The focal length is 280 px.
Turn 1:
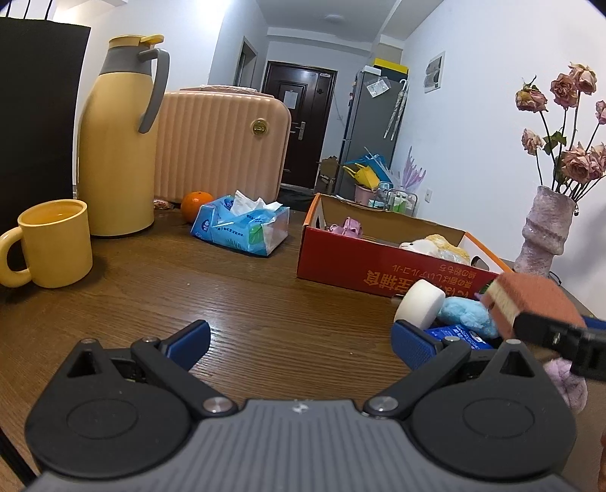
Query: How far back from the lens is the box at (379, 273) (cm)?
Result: 35.0 centimetres
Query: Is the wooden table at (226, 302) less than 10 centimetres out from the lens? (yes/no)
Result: no
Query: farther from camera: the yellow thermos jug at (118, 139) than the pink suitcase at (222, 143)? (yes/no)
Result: no
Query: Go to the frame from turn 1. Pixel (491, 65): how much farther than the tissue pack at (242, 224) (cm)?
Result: 63.1 centimetres
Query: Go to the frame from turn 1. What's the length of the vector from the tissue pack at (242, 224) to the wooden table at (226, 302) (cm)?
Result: 14.7 centimetres
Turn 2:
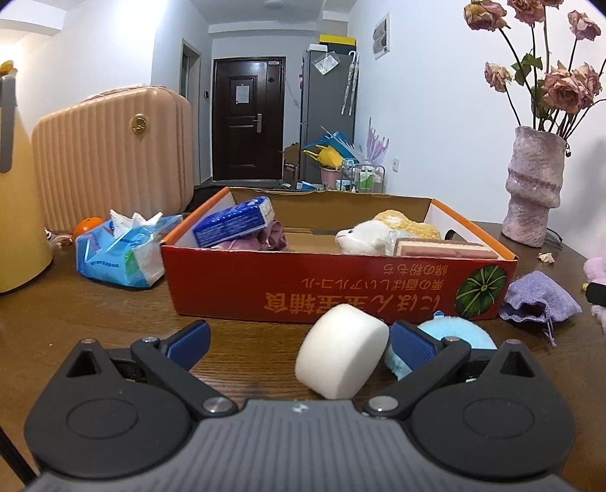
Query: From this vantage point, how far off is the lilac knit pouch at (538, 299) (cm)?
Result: 21.2 centimetres
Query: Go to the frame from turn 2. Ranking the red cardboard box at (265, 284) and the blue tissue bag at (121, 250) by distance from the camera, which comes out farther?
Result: the blue tissue bag
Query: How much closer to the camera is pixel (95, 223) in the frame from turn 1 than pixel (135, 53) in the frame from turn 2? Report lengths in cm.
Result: 147.9 centimetres
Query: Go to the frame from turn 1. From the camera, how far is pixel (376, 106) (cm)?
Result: 271.5 centimetres
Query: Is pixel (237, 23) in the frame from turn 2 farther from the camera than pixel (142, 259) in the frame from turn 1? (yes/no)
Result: yes
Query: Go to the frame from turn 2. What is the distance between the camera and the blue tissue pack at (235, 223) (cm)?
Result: 26.6 centimetres
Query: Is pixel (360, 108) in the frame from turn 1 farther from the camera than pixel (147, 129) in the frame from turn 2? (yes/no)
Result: yes
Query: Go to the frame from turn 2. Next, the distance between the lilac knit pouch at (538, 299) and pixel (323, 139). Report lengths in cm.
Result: 264.0 centimetres
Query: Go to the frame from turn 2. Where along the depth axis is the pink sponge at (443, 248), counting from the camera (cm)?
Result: 22.8 centimetres
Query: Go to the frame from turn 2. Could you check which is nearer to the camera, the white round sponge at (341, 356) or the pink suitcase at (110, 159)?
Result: the white round sponge
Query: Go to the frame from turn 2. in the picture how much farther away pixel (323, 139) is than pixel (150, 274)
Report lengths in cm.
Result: 231.0 centimetres
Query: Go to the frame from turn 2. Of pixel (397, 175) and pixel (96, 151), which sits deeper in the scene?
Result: pixel (397, 175)
